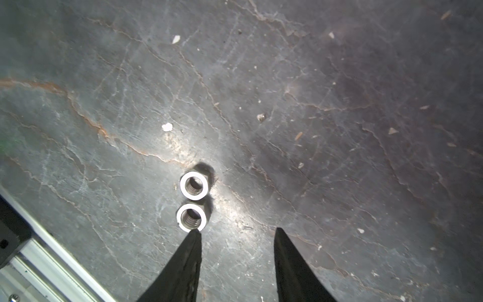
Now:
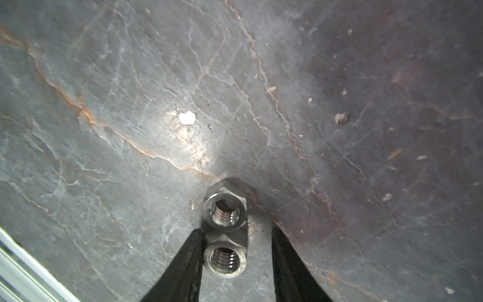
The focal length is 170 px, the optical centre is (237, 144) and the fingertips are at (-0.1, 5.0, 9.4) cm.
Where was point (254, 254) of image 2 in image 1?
[221, 219]
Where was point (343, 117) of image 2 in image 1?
[261, 116]
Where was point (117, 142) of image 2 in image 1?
[123, 147]
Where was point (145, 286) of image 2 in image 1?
[145, 257]
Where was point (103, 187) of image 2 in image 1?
[114, 180]
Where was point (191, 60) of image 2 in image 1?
[166, 92]
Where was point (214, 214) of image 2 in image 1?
[188, 190]
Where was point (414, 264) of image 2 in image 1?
[331, 212]
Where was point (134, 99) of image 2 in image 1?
[133, 118]
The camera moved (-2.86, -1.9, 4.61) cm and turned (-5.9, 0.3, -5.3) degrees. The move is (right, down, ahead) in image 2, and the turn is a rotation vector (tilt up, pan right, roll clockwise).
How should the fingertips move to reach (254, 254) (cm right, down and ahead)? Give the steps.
Same point in image 1: (221, 219)
Lens distortion: small
With the camera's turn undone = (221, 219) rotated by (5.9, -0.3, 5.3) degrees = (215, 197)
Shift in y = 197 - 254 = -57 px
Pixels from centre = 197 - 144 = 53 px
Depth = (focal length × move down - pixels from centre × move ahead) / shift = (170 × (-1.9) - 53 × 4.61) / (-57) = (-323 - 244.33) / (-57) = -567.33 / (-57) = 10.0 cm
Right of the camera ≈ 1.0 cm
Down from the camera ≈ 6.0 cm
Offset = (right, down, depth) - fingertips = (1.0, 6.0, 10.0) - (-0.1, 5.0, 9.4) = (1.1, 1.0, 0.6) cm
Would closing now pinch that exact spot? maybe
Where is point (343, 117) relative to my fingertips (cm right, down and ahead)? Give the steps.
Same point in image 1: (261, 116)
Lens distortion: small
With the camera's turn undone = (261, 116) rotated by (5.9, -0.3, 5.3) degrees = (264, 100)
Shift in x = 264 - 343 = -79 px
Pixels from centre = 264 - 237 = 27 px
Depth = (focal length × move right - pixels from centre × move ahead) / shift = (170 × (-2.86) - 27 × 4.61) / (-79) = (-486.2 - 124.47) / (-79) = -610.67 / (-79) = 7.7 cm
Right of the camera = (x - centre x) × depth / focal length = (343 - 237) × 7.7 / 170 = 4.8 cm
Down from the camera = (y - centre y) × depth / focal length = (117 - 144) × 7.7 / 170 = -1.2 cm
Offset = (right, down, depth) - fingertips = (4.8, -1.2, 7.7) - (-0.1, 5.0, 9.4) = (4.9, -6.2, -1.7) cm
Would closing now pinch that exact spot? no
